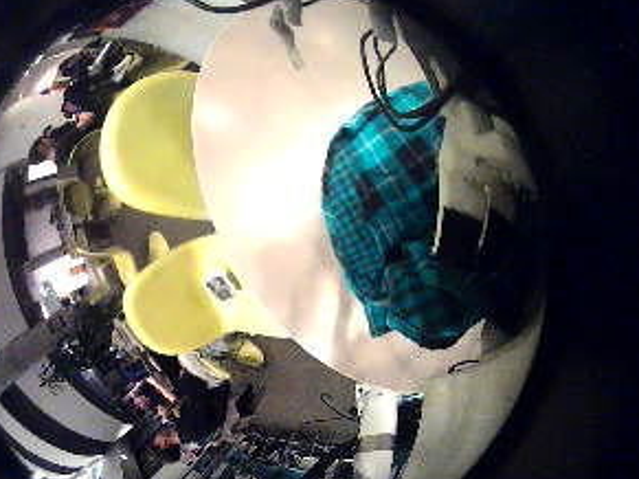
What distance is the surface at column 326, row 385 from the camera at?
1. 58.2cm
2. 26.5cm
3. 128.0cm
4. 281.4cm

3

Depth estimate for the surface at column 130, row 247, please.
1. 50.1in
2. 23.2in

1

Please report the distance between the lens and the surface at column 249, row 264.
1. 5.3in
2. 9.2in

2

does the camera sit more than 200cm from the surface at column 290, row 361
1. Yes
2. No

2

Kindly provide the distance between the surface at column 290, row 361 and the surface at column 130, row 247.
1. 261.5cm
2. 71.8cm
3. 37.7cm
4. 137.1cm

1

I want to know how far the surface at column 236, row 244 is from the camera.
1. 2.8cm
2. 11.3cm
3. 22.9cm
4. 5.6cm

3

